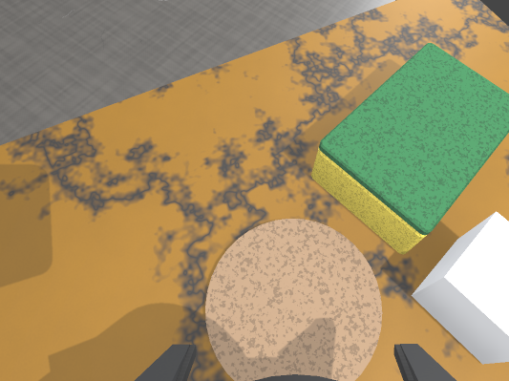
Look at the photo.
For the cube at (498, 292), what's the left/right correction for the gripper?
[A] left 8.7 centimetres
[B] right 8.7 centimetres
[B]
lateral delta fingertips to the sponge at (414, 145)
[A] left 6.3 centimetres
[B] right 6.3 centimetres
[B]
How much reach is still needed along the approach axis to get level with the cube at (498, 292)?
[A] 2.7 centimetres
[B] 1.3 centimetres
[A]
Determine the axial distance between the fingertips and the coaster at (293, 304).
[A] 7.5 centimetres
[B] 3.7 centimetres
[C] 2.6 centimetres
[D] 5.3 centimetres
[D]
